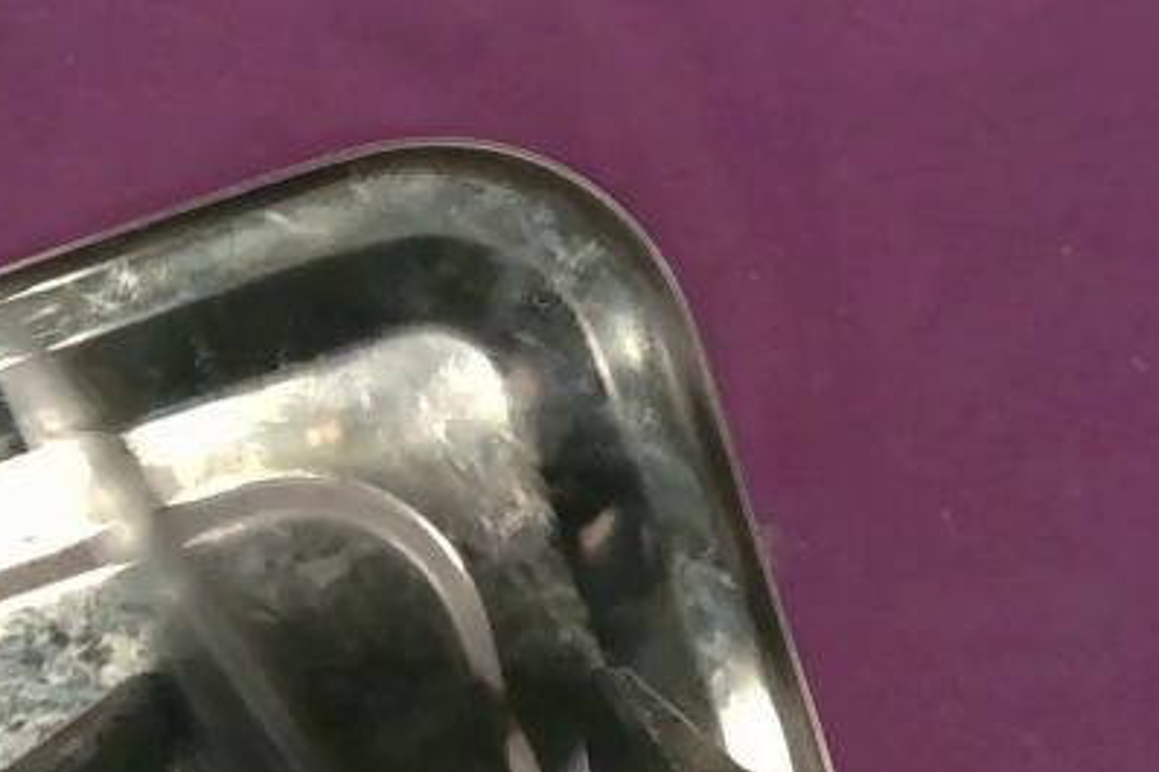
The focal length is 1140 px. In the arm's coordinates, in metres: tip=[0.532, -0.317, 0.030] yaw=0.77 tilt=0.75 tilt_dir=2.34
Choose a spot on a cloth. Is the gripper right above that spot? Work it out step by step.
Cloth: at (968, 88)
Going straight down, the gripper lands at: (384, 684)
Error right in the picture ≈ 0.073 m
Error up in the picture ≈ 0.077 m
Picture right, in the arm's axes = (cos(yaw), sin(yaw)) = (cos(0.77), sin(0.77)) = (0.718, 0.696)
Picture up, in the arm's axes = (-sin(yaw), cos(yaw)) = (-0.696, 0.718)
Move = error right * picture right + error up * picture up = 0.073 * (0.718, 0.696) + 0.077 * (-0.696, 0.718) = (-0.001, 0.106) m
Goal = tip + move = (0.532, -0.317) + (-0.001, 0.106) = (0.531, -0.211) m
Distance to move = sqrt((-0.001)^2 + 0.106^2) = 0.106 m
Lined up (within 0.02 m)? 0.106 >= 0.02, so no
